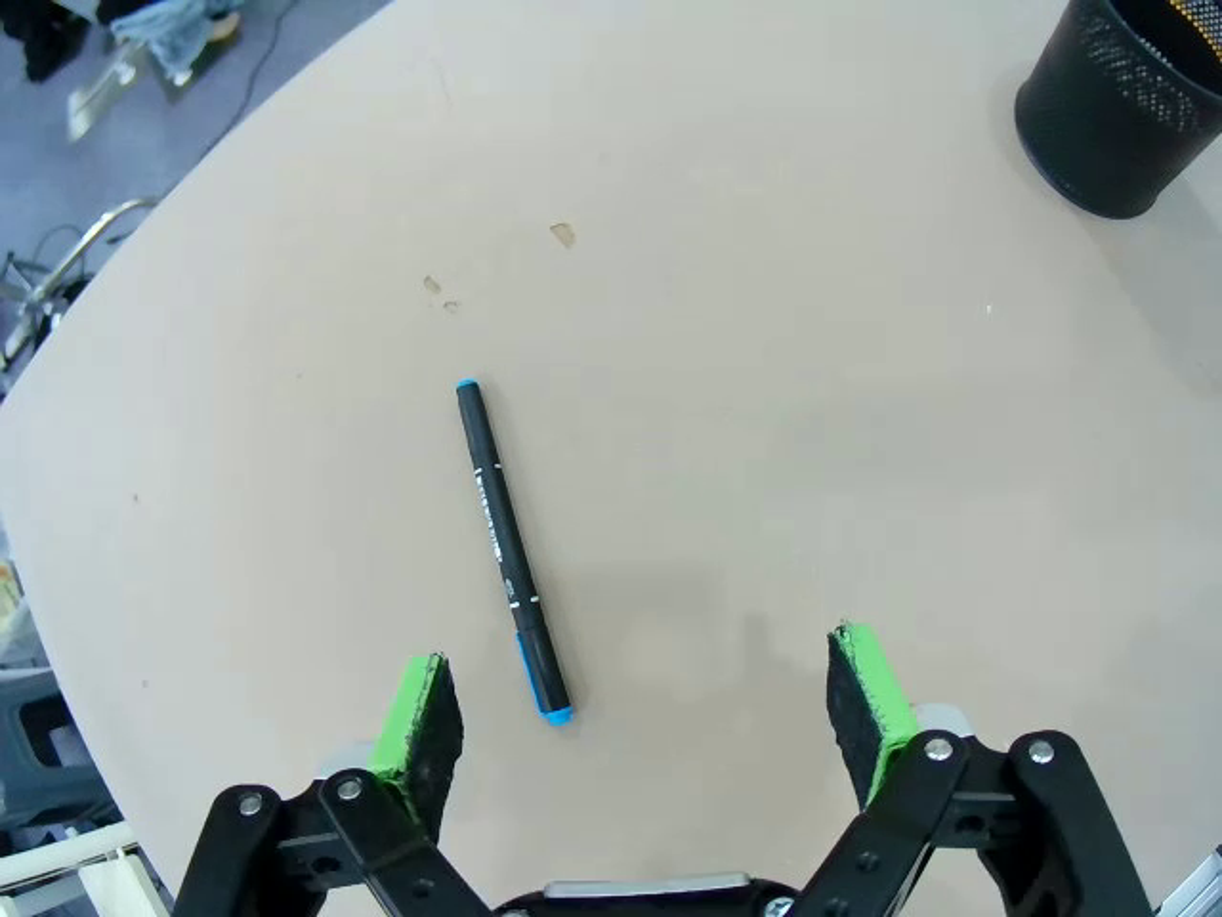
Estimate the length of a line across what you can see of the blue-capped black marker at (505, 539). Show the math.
True size ≈ 13.0 cm
Opposite edges: (460, 382), (559, 723)
Apparent size = √((559 − 460)² + (723 − 382)²) = 355 px
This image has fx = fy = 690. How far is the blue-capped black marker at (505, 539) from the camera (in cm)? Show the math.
Depth = focal length × true size ÷ apparent size = 690 × 13.0 ÷ 355 = 25.3 cm
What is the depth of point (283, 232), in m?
0.287
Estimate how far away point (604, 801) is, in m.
0.237
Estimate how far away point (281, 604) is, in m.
0.267
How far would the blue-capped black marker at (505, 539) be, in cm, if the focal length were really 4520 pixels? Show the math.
Depth = focal length × true size ÷ apparent size = 4520 × 13.0 ÷ 355 = 165.5 cm
